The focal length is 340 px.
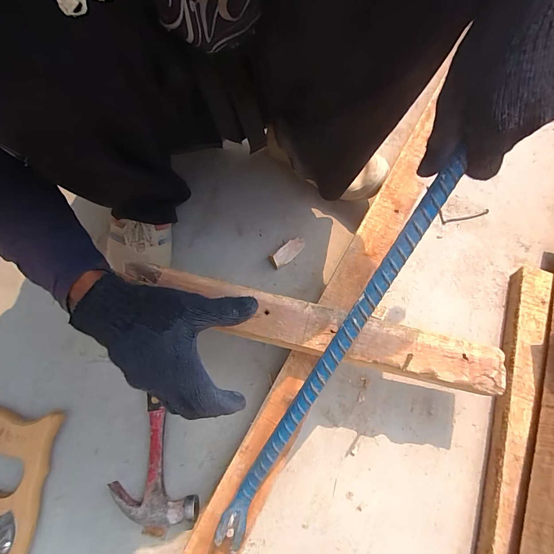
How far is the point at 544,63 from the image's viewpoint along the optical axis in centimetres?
23.5

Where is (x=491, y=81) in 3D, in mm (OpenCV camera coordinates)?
(154, -141, 246)

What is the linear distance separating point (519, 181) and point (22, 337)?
841 mm

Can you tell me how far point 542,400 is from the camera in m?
0.408

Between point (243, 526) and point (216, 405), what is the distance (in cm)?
14.3

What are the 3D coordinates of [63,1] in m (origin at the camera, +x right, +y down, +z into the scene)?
(-0.080, -0.103, 0.129)

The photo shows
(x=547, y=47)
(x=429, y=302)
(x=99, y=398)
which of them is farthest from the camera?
(x=429, y=302)

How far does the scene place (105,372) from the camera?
468 mm

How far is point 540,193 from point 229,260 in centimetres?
55.5

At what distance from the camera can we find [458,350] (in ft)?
1.255

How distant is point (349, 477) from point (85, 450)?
32.9cm

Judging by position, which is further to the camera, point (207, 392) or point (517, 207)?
point (517, 207)

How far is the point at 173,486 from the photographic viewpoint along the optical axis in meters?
0.410

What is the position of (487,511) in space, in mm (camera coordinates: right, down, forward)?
(239, 266, 388)

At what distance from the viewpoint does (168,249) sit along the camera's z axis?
0.524 metres

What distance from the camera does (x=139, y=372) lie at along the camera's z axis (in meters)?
0.300

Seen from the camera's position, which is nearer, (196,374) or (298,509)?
(196,374)

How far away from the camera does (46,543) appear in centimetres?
39.3

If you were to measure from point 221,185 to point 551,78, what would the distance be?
0.459m

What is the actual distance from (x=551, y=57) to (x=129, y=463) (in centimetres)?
56.6

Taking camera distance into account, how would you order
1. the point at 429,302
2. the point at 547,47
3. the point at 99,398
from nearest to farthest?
the point at 547,47 < the point at 99,398 < the point at 429,302

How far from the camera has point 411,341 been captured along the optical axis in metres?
0.384
